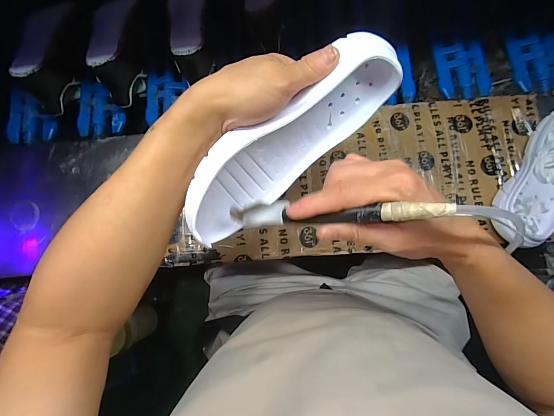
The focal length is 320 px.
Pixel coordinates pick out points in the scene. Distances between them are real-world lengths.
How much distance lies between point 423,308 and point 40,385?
0.541m

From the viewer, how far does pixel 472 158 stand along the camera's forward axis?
21.26 inches

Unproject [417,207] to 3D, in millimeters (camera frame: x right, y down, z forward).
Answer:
(100, 0, 224)

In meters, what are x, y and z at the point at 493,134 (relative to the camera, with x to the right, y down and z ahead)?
(0.374, -0.128, 0.546)

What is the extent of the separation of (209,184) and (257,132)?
65 mm

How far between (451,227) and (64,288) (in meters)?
0.317

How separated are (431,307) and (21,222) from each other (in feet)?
2.451

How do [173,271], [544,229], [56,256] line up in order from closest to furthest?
[56,256] < [544,229] < [173,271]

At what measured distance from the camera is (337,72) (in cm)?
29.4

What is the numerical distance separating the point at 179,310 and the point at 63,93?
2.729 feet

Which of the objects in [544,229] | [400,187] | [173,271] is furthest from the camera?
[173,271]

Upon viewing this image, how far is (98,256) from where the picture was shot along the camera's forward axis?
26.3cm

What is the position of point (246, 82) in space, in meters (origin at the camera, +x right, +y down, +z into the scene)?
(-0.025, -0.105, 0.264)

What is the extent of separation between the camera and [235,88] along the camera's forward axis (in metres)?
0.262

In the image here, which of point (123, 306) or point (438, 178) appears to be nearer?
point (123, 306)

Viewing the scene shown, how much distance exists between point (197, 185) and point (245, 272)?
0.390 meters

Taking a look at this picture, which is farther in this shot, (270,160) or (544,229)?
(544,229)

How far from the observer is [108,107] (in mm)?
641

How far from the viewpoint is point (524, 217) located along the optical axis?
49.7cm

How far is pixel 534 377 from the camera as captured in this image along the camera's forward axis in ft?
0.984

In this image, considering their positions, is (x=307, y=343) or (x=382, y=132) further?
(x=382, y=132)

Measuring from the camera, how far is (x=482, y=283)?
0.274 m

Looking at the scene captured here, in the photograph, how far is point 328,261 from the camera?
2.796 ft
